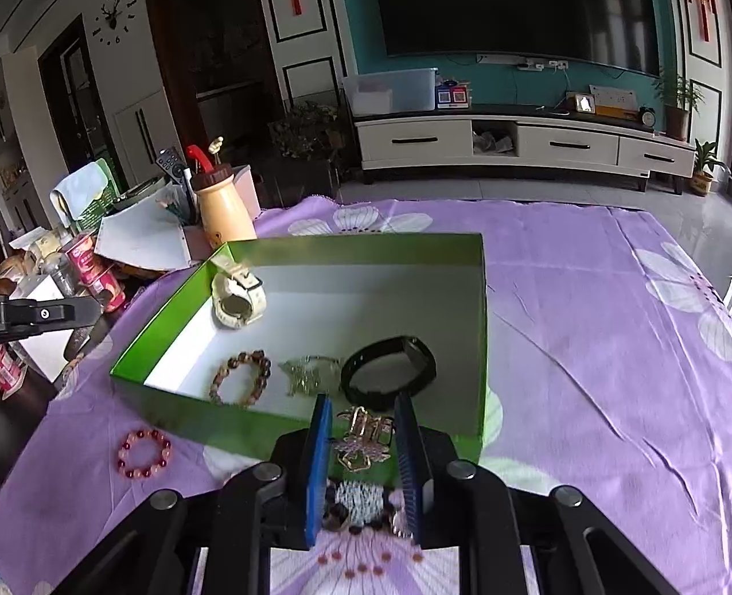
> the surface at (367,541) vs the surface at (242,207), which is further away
The surface at (242,207).
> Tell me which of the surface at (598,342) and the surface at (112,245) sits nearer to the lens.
The surface at (598,342).
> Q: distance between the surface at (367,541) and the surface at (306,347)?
~18.4 cm.
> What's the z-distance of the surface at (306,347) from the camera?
~32.0 cm.
